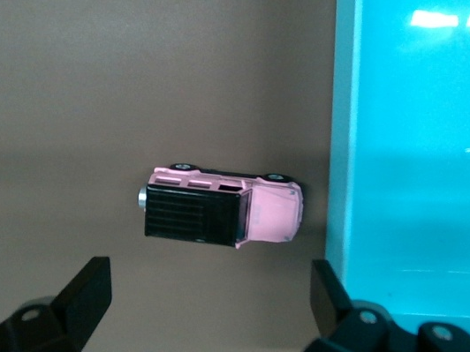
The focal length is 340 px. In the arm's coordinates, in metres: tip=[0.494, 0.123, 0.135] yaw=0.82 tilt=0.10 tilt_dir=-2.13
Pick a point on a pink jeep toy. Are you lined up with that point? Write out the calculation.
Pink jeep toy: pixel (221, 213)
Going straight down, the gripper lands at: (231, 206)
Gap right in the image ≈ -0.008 m
Gap up in the image ≈ -0.005 m
Image right, in the arm's axes = (cos(yaw), sin(yaw)) = (cos(0.82), sin(0.82)) = (0.682, 0.731)
Image up, in the arm's axes = (-sin(yaw), cos(yaw)) = (-0.731, 0.682)
Move = gap right × image right + gap up × image up = -0.008 × (0.682, 0.731) + (-0.005) × (-0.731, 0.682) = (-0.002, -0.009) m
New position = tip + move = (0.494, 0.123) + (-0.002, -0.009) = (0.492, 0.114) m
Length of the move = √((-0.002)² + (-0.009)²) = 0.009 m
Lined up (within 0.02 m)? 0.009 < 0.02, so yes
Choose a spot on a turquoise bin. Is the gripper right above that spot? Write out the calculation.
Turquoise bin: pixel (420, 150)
Going straight down, the gripper lands at: (231, 206)
Gap right in the image ≈ 0.153 m
Gap up in the image ≈ 0.034 m
Image right, in the arm's axes = (cos(yaw), sin(yaw)) = (cos(0.82), sin(0.82)) = (0.682, 0.731)
Image up, in the arm's axes = (-sin(yaw), cos(yaw)) = (-0.731, 0.682)
Move = gap right × image right + gap up × image up = 0.153 × (0.682, 0.731) + 0.034 × (-0.731, 0.682) = (0.079, 0.135) m
New position = tip + move = (0.494, 0.123) + (0.079, 0.135) = (0.573, 0.258) m
Length of the move = √(0.079² + 0.135²) = 0.156 m
Lined up (within 0.02 m)? 0.156 ≥ 0.02, so no
